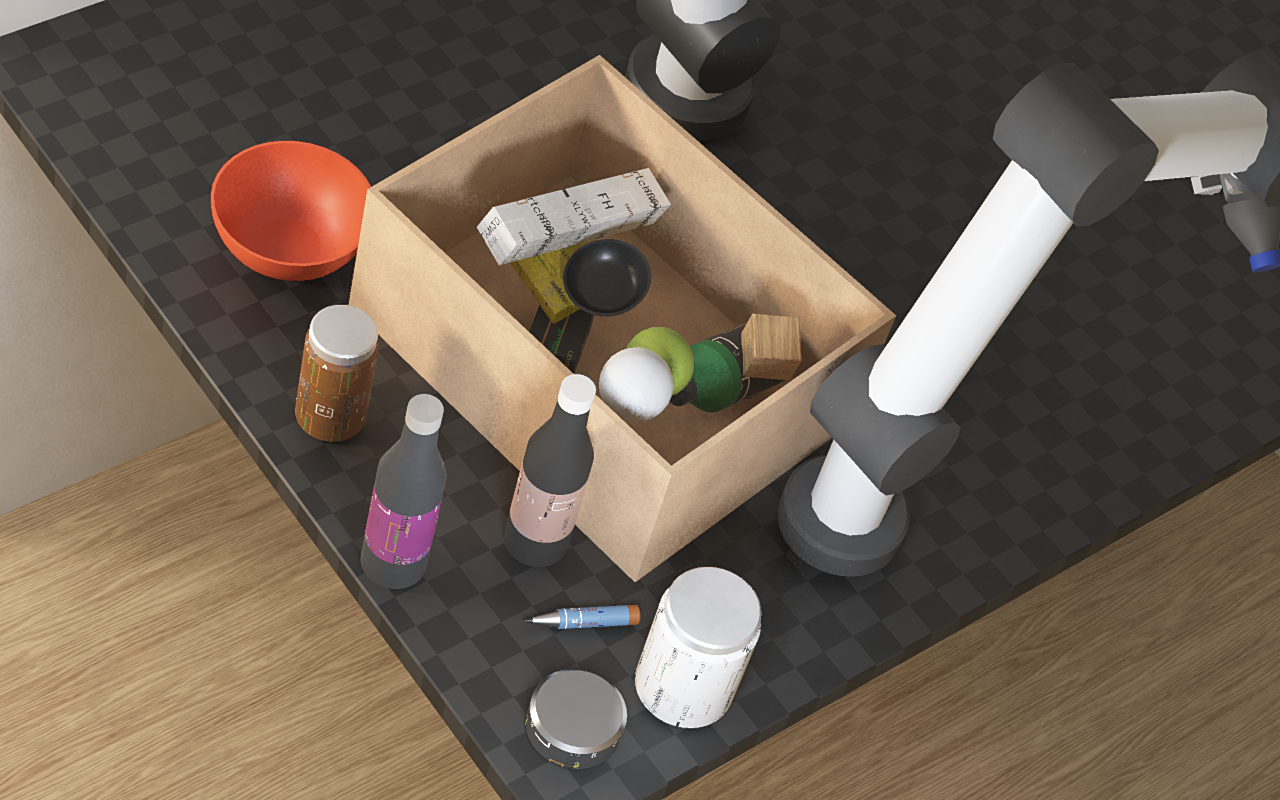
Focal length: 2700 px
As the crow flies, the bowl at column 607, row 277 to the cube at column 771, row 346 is 0.6 ft.
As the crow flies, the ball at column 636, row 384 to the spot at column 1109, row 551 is 4.8 ft.
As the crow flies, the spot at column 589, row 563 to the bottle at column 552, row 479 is 0.5 ft.
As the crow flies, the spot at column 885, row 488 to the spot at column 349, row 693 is 3.7 ft.
